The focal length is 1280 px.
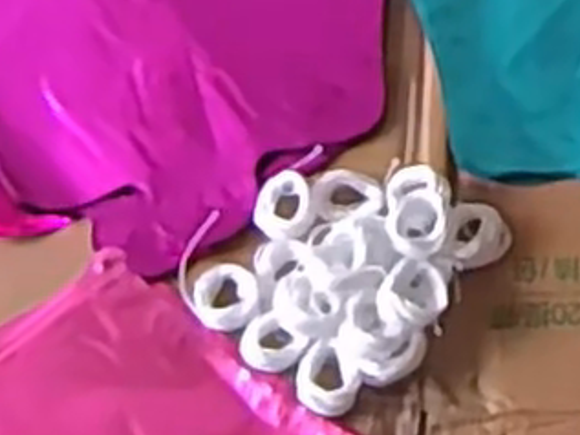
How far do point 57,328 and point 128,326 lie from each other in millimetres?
29

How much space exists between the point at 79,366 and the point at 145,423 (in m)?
0.037

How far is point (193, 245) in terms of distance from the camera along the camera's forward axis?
21.25 inches

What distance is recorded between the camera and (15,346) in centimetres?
54.0

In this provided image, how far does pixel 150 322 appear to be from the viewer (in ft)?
1.734

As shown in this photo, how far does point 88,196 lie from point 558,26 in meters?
0.215

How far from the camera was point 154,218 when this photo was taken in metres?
0.553

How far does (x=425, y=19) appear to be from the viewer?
1.878ft

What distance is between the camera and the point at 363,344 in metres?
0.492

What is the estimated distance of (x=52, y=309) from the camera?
1.781ft

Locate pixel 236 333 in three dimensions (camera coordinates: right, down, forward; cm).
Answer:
(-2.0, 4.5, 51.8)

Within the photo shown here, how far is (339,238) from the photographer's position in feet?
1.672

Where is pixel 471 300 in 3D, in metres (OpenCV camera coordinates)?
(0.072, 0.033, 0.508)

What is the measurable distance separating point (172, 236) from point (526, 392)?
0.160 metres

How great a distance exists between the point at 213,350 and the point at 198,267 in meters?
0.036

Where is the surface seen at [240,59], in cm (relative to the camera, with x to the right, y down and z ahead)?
(-2.2, -7.1, 58.4)

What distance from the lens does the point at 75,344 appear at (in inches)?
20.92
